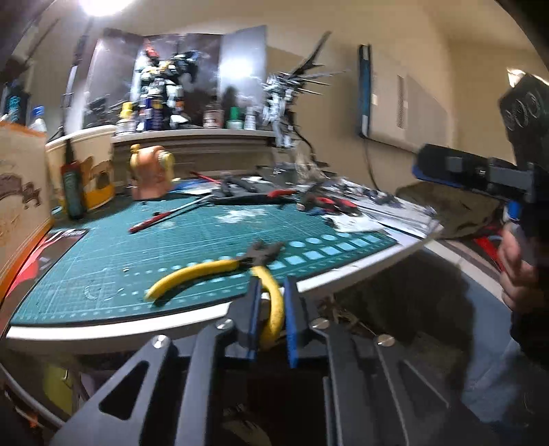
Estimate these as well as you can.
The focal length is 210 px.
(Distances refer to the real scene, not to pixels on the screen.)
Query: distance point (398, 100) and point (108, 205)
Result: approx. 1.227 m
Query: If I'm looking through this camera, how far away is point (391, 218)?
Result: approx. 0.287 m
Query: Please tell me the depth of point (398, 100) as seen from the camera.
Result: approx. 0.791 m
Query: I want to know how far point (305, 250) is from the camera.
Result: approx. 0.190 m
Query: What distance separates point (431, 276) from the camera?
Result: approx. 0.518 m
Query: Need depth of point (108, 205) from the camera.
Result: approx. 0.319 m
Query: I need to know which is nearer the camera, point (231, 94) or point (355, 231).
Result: point (355, 231)
